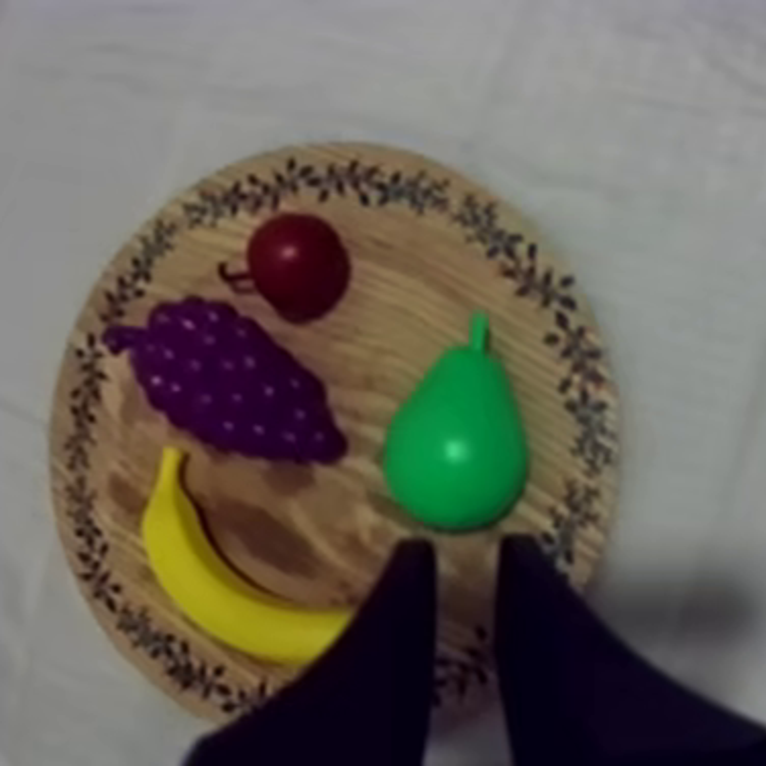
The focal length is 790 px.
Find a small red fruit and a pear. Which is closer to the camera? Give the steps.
Small red fruit: at (296, 253), depth ≈ 37.7 cm
Pear: at (453, 459), depth ≈ 33.5 cm
Compare the depths: 33.5 < 37.7
Answer: pear
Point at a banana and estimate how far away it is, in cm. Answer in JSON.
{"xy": [259, 624], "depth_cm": 36.6}
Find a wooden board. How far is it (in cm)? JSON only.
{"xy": [306, 522], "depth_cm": 40.7}
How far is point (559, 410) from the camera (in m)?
0.381
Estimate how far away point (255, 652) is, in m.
0.366
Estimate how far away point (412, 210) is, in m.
0.410
